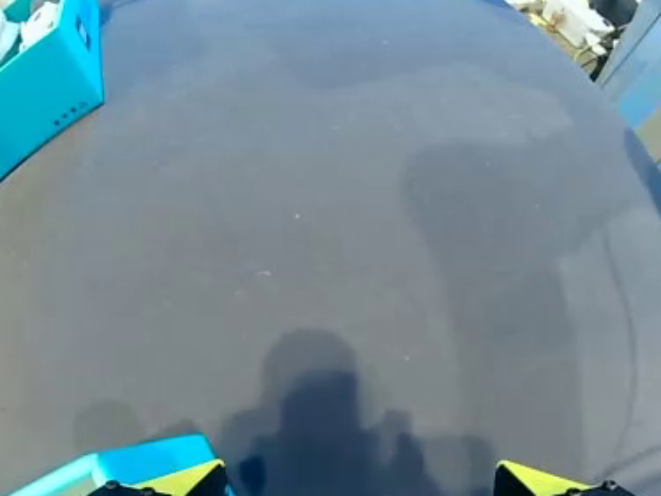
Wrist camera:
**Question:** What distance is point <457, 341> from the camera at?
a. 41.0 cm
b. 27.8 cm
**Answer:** b.

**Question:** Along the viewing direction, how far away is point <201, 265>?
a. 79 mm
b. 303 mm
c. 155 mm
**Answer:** b.

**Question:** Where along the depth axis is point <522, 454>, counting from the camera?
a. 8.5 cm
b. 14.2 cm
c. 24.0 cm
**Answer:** c.

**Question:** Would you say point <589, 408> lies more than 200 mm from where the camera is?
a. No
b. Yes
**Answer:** b.

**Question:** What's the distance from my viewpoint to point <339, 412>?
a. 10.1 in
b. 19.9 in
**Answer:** a.

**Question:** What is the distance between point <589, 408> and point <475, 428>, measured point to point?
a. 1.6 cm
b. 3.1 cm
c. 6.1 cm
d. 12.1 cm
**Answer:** d.

